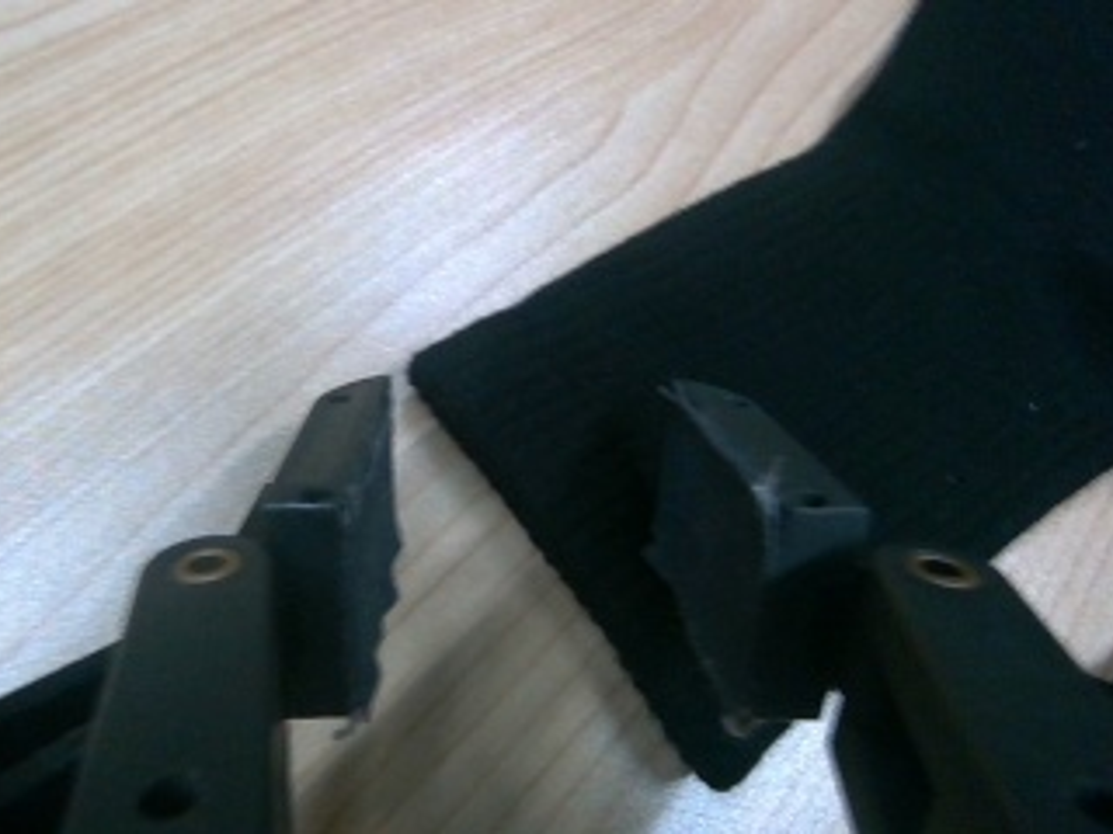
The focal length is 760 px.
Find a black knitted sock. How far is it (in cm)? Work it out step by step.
Pixel: (926, 286)
Opposite edges: (783, 167), (1034, 517)
Apparent size = √((1034 - 783)² + (517 - 167)²) = 431 px
Actual size ≈ 7.4 cm
Distance = focal length · actual size / apparent size = 760 · 7.4 / 431 = 13.0 cm
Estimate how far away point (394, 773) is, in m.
0.098
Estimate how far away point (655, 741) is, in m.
0.103
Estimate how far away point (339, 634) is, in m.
0.072
